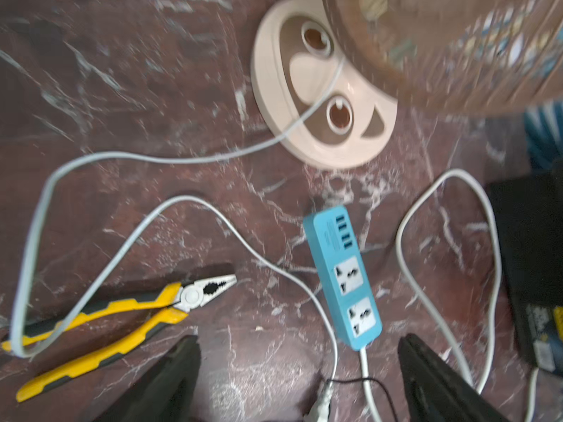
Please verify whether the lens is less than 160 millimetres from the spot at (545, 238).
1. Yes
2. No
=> 2. No
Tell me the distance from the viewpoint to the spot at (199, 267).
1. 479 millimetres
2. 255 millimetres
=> 2. 255 millimetres
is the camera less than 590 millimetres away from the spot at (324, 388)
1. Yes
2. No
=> 1. Yes
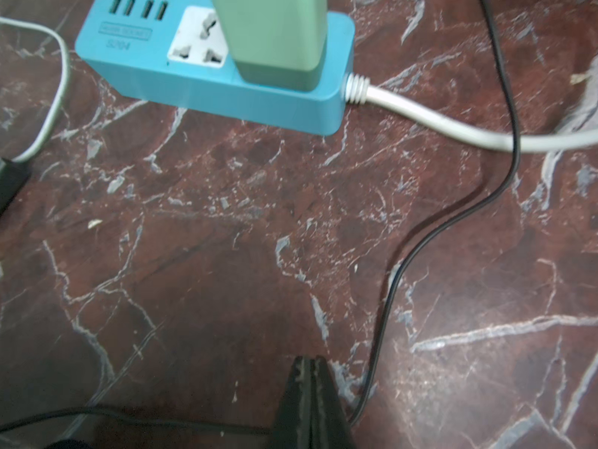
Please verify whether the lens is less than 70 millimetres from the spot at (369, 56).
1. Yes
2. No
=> 2. No
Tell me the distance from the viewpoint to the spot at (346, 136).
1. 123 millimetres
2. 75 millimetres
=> 1. 123 millimetres
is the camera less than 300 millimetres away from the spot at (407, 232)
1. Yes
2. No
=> 1. Yes
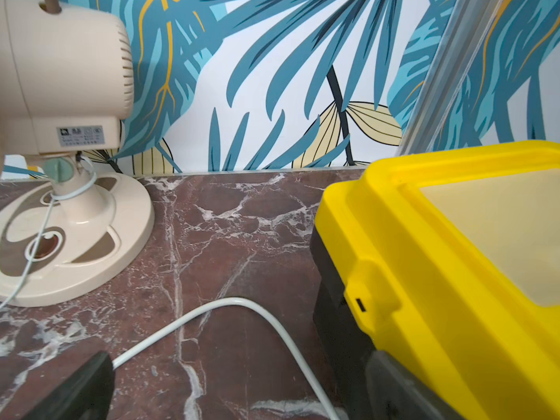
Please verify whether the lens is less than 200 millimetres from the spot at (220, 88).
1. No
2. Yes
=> 1. No
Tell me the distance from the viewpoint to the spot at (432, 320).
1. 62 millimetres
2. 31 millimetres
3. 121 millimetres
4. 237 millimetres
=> 3. 121 millimetres
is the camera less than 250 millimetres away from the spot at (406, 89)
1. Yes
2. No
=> 2. No
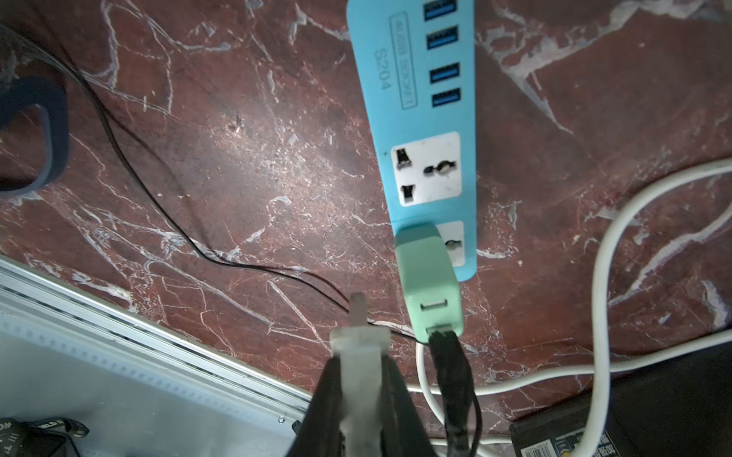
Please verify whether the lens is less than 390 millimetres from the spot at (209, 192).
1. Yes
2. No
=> 1. Yes
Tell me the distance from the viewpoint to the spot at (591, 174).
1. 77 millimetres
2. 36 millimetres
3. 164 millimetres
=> 3. 164 millimetres
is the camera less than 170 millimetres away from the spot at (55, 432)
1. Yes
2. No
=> 2. No
